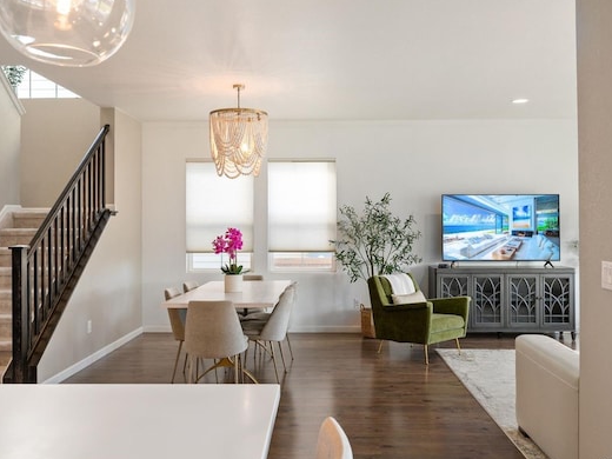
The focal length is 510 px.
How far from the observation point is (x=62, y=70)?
445cm

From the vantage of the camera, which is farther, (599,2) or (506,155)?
(506,155)

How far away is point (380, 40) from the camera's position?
379cm

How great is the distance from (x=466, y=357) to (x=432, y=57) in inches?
118

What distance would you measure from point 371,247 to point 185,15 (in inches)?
151

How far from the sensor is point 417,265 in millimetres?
6710

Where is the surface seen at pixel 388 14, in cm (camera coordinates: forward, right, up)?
(332, 54, 140)

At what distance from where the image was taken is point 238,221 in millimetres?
6753

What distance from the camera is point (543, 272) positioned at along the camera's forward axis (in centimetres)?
620

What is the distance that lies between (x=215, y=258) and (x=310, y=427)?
3.74 meters

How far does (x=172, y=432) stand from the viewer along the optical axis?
3.86 ft

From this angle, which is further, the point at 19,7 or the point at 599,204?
the point at 599,204

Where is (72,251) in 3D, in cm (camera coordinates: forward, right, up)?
(491, -225, -21)

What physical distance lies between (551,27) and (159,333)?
545 cm

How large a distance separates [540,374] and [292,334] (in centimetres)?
395

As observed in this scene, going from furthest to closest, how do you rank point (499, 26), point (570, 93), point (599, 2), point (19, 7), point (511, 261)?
point (511, 261) > point (570, 93) > point (499, 26) > point (599, 2) > point (19, 7)

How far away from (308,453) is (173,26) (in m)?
2.89

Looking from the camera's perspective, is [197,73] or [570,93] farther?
[570,93]

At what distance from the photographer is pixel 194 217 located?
6776 millimetres

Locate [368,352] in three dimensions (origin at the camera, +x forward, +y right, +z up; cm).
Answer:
(560, 68, -134)

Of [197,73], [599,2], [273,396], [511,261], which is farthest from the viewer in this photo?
[511,261]

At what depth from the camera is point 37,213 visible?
5.93m

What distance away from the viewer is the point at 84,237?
203 inches
